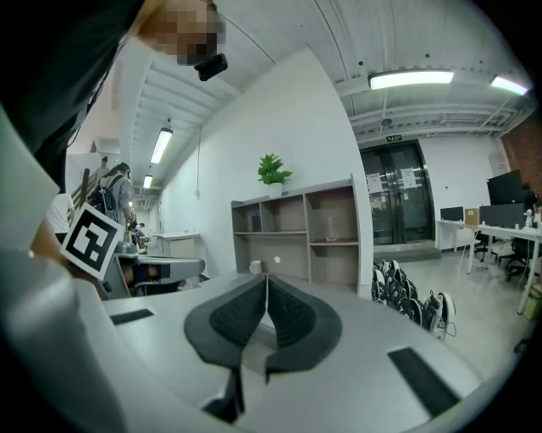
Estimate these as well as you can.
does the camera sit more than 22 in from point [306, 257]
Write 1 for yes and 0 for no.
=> 1
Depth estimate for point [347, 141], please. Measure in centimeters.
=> approx. 62.7 cm
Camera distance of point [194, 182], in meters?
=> approx. 1.778 m
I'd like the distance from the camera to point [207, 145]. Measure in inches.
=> approx. 61.6 in
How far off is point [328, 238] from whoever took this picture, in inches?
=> approx. 25.6 in
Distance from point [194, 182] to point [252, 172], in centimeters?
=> approx. 126.2 cm
